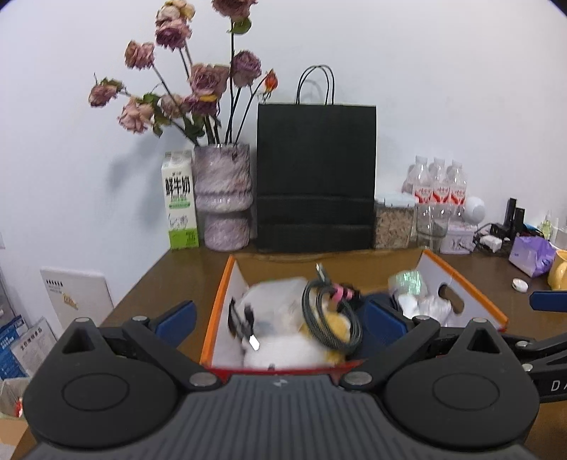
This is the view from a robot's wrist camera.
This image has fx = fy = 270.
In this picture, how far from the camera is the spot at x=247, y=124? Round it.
61 cm.

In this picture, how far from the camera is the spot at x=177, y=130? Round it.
63 cm.

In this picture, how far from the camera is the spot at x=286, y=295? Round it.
27 cm.

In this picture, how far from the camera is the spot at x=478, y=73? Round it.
52 cm.

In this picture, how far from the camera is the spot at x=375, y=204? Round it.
57 cm.

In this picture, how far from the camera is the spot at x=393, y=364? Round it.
6 cm.

